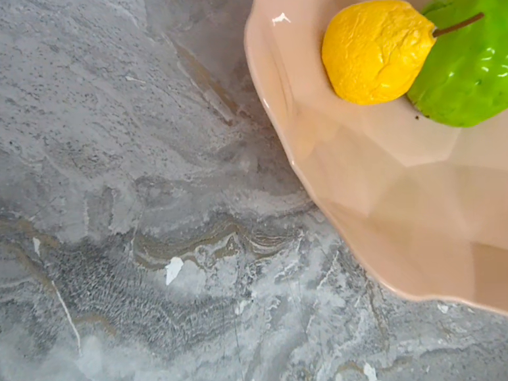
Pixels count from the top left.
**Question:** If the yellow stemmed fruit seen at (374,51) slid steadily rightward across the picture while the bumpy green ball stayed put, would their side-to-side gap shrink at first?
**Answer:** yes

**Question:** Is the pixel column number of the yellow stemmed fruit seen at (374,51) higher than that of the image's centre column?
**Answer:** yes

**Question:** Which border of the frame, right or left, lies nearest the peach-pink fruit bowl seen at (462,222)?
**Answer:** right

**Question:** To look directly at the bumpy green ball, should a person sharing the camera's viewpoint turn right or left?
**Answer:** right

